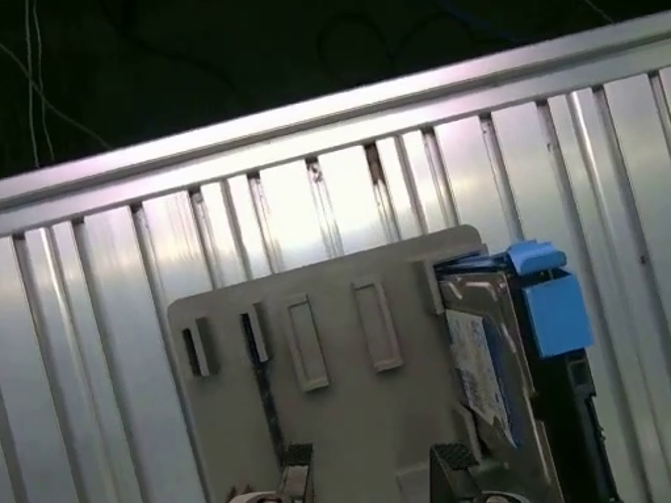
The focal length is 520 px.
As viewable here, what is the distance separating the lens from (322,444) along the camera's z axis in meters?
0.329

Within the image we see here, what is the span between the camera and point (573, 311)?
7.26 inches

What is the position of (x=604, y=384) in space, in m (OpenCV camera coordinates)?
(0.179, 0.088, 0.340)

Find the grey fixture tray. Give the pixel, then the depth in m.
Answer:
[338,399], 0.331 m

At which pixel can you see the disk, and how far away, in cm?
[491,364], 23.3 cm

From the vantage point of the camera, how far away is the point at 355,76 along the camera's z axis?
46.87 inches

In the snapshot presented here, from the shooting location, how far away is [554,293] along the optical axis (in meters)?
0.184

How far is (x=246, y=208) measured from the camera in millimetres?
346

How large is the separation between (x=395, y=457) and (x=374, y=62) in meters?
1.030

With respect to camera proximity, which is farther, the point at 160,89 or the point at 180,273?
the point at 160,89

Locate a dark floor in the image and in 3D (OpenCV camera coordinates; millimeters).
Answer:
[188, 38], at (-334, -483, 1196)

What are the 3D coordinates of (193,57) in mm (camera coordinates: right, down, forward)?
(-321, -441, 1194)

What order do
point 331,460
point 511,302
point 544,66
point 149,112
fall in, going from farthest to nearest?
1. point 149,112
2. point 544,66
3. point 331,460
4. point 511,302

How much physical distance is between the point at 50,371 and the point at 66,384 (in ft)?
0.045

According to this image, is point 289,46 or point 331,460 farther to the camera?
point 289,46

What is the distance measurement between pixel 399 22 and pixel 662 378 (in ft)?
3.442

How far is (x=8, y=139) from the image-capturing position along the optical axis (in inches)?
46.89

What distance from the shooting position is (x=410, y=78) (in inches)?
13.79

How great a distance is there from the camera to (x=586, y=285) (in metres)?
0.346

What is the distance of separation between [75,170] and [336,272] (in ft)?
0.607
